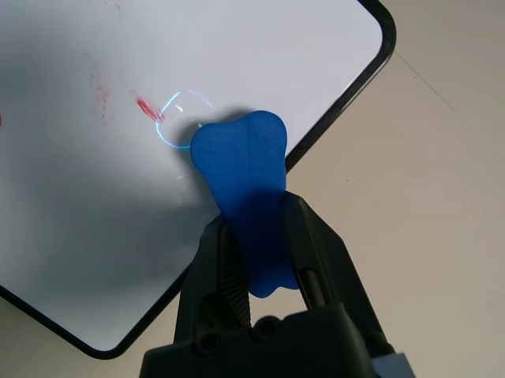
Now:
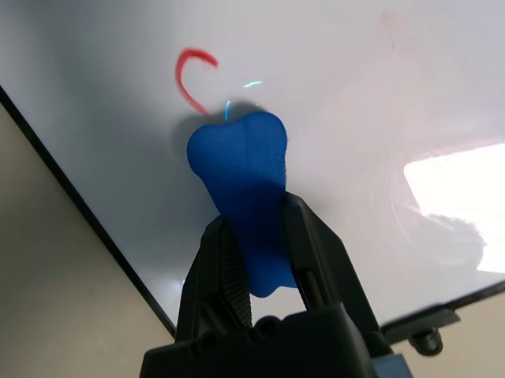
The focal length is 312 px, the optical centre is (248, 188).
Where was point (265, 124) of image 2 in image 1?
moved
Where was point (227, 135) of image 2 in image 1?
moved
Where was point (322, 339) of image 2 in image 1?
on the gripper
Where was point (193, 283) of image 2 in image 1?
on the gripper
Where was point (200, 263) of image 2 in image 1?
on the gripper
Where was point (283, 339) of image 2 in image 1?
on the gripper
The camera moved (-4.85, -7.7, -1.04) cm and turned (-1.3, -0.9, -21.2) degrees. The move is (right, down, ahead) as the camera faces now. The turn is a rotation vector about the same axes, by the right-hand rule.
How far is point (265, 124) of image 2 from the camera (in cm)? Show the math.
In image 1: it moved, so can't triangulate
Depth by eye ≈ 11.7 cm
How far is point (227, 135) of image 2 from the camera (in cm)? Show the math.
In image 1: it moved, so can't triangulate
Depth by eye ≈ 11.8 cm
